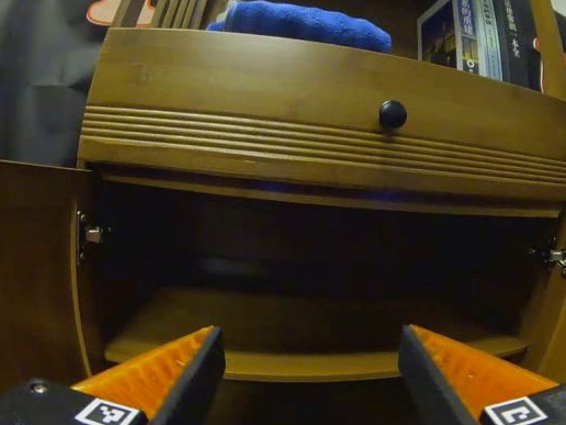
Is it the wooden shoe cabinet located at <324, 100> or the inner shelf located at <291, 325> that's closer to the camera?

wooden shoe cabinet

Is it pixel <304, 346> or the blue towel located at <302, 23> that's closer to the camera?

blue towel located at <302, 23>

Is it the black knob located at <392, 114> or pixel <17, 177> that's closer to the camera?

pixel <17, 177>

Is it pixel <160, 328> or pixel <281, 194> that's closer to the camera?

pixel <281, 194>

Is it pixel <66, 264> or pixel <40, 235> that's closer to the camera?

pixel <40, 235>

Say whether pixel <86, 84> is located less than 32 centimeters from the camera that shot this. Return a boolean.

false

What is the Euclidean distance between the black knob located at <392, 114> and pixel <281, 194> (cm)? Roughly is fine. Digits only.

12

